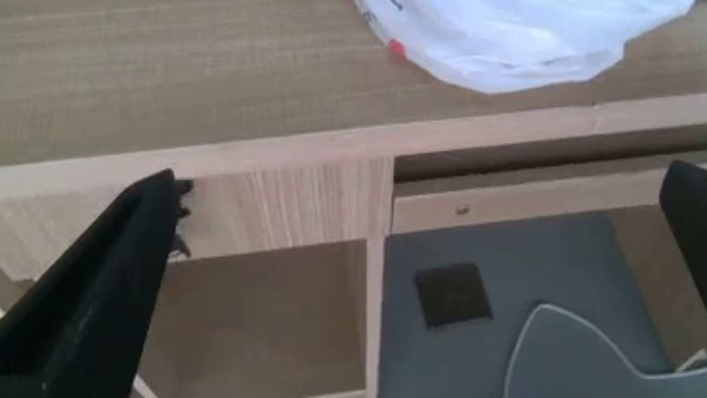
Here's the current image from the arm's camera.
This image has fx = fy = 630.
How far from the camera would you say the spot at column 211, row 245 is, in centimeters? 46.7 cm.
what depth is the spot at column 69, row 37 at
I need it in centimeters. 41.3 cm.
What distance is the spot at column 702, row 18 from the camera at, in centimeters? 43.0 cm.
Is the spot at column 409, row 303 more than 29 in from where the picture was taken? Yes.
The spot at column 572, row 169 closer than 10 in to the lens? No.
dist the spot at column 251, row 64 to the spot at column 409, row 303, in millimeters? 746 mm.
